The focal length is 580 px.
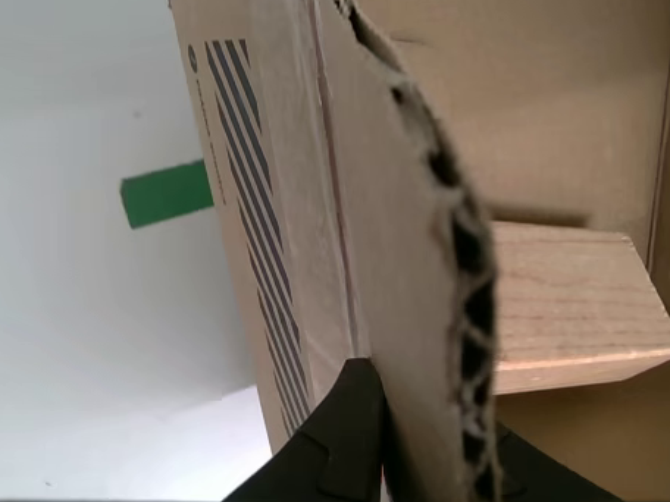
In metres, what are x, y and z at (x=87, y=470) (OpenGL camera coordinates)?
(-0.118, -0.105, -0.266)

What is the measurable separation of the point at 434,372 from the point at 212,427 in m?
0.24

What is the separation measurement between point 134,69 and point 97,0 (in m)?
0.03

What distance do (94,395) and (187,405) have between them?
0.144ft

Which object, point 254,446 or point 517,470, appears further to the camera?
point 254,446

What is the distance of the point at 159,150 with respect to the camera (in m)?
0.28

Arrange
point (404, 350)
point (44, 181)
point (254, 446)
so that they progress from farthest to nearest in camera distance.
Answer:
point (254, 446)
point (44, 181)
point (404, 350)

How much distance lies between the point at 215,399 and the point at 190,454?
3.0 cm

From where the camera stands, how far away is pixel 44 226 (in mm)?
258

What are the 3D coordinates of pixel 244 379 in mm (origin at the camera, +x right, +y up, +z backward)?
(-47, -67, -295)

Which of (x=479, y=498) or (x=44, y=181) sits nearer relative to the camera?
(x=479, y=498)

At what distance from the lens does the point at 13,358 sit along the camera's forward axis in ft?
0.84

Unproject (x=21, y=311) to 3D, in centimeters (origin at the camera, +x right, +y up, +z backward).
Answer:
(-14.1, -2.7, -25.5)

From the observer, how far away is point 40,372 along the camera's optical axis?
0.26 metres

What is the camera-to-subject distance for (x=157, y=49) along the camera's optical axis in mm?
275

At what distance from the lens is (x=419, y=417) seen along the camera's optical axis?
76 mm

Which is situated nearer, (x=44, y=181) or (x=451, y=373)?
(x=451, y=373)

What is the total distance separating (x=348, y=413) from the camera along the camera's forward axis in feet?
0.26

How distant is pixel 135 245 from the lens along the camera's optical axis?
0.895 feet

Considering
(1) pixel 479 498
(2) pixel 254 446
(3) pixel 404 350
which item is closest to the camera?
(1) pixel 479 498

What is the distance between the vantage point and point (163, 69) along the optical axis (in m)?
0.28

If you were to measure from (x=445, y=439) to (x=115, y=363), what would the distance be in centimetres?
23.6

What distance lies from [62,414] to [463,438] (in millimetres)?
252
